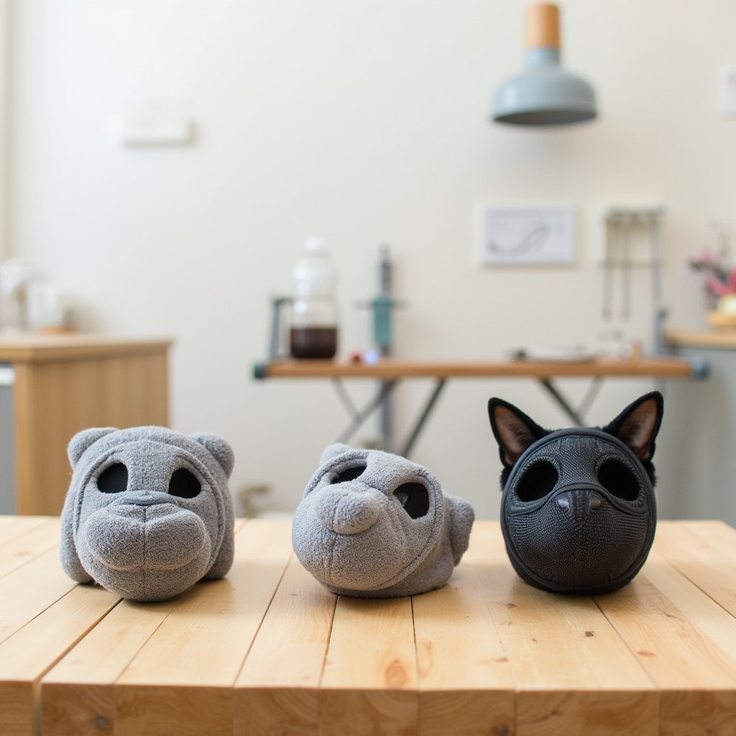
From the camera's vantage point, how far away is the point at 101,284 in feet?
10.1

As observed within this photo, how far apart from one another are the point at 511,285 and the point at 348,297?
569mm

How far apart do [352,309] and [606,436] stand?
88.2 inches

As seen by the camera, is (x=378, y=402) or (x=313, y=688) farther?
(x=378, y=402)

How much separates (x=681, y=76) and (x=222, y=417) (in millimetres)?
1982

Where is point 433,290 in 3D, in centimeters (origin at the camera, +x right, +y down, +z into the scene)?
(23, -27, 300)

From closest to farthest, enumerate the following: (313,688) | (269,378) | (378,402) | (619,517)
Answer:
(313,688), (619,517), (269,378), (378,402)

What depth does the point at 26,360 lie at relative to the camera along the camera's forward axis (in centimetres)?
188

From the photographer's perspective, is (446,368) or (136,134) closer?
(446,368)

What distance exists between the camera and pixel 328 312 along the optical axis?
2.82 m

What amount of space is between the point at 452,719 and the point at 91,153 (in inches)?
111

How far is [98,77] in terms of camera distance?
9.94ft

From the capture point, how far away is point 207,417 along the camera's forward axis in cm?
304

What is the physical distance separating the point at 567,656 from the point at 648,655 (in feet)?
0.22

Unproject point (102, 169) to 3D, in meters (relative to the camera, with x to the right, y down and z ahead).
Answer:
(-0.94, -0.70, 3.05)

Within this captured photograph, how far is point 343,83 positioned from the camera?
9.78 feet

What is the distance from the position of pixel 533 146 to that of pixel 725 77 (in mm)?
691

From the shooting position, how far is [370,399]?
3.04 meters

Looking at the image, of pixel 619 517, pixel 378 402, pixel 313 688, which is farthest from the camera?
pixel 378 402

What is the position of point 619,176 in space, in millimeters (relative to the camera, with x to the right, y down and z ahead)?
(873, -664, 2980)

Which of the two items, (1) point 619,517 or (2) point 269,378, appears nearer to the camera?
(1) point 619,517

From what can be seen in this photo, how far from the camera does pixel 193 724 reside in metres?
0.63

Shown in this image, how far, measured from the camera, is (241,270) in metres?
3.02
